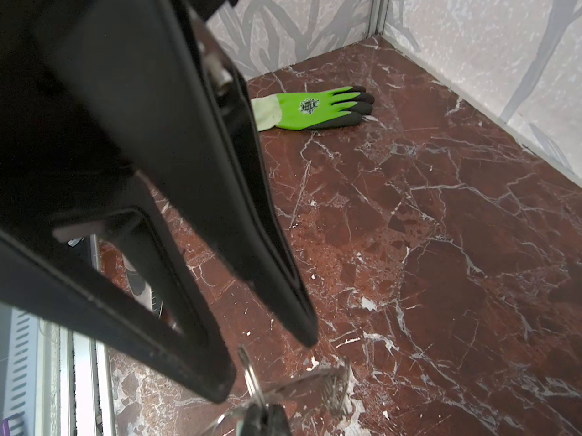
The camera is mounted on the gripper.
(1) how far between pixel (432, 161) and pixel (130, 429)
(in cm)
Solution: Around 56.6 centimeters, point to point.
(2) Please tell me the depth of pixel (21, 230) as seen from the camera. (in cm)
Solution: Maybe 5.9 centimeters.
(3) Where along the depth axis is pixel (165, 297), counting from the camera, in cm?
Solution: Close to 9.6 centimeters.
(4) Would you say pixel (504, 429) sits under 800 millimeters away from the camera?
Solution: yes
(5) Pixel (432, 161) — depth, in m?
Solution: It's 0.546 meters away.
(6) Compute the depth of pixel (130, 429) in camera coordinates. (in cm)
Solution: About 32.1 centimeters from the camera.
